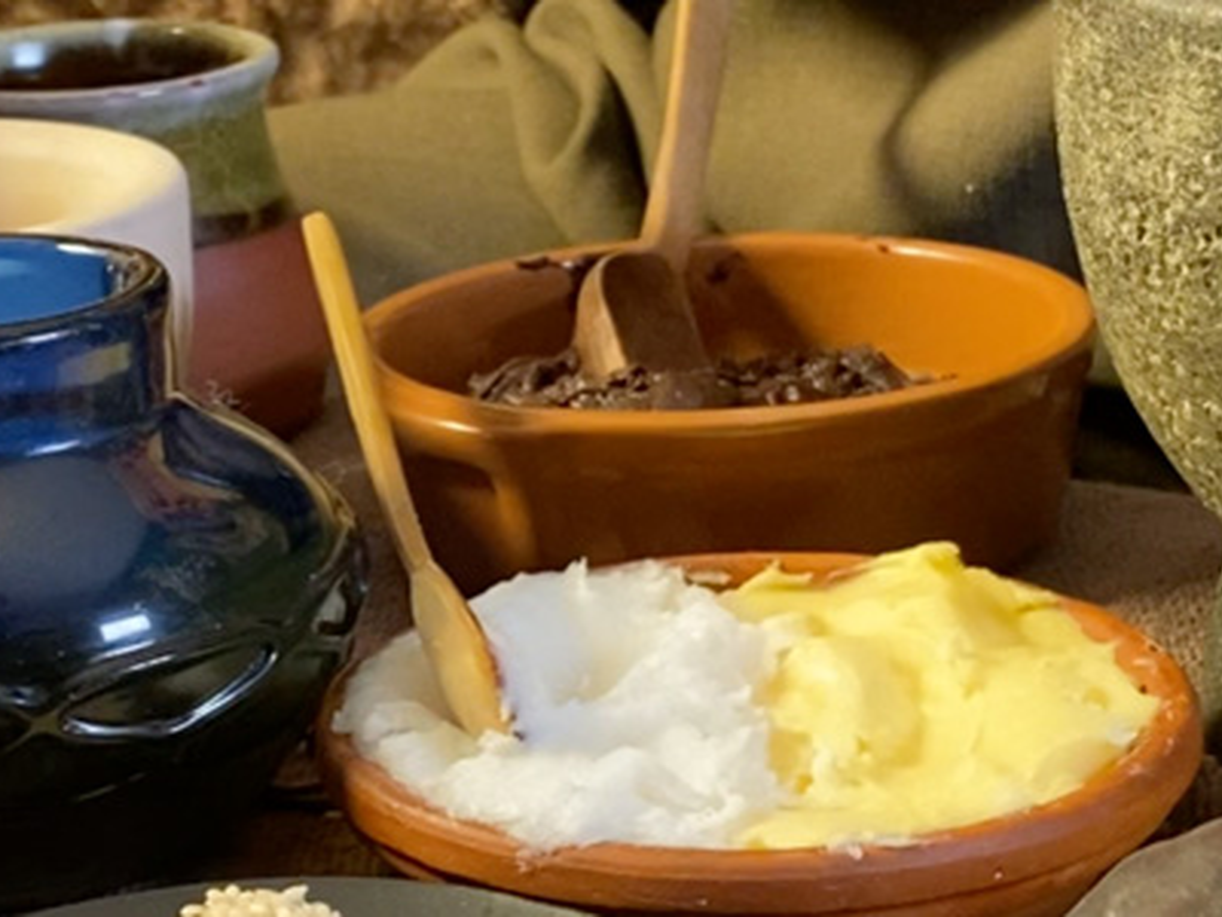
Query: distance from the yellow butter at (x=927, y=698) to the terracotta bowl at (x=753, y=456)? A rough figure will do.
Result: 4 inches.
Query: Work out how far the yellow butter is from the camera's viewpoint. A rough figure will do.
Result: 25 inches.
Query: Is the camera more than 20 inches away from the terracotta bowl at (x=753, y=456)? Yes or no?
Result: Yes.
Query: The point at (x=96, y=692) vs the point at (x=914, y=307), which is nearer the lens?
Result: The point at (x=96, y=692).
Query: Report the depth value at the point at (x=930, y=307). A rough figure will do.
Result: 32 inches.
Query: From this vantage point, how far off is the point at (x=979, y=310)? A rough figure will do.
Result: 32 inches.
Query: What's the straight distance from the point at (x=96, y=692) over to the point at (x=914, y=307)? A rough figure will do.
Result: 11 inches.
